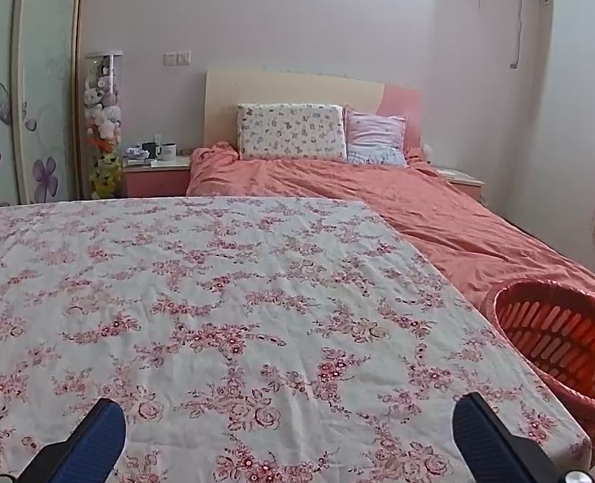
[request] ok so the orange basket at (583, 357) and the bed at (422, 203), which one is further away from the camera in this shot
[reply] It's the bed.
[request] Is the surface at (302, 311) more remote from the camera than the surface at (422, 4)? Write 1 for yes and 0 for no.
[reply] 0
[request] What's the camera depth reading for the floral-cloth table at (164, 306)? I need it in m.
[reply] Its depth is about 0.348 m.
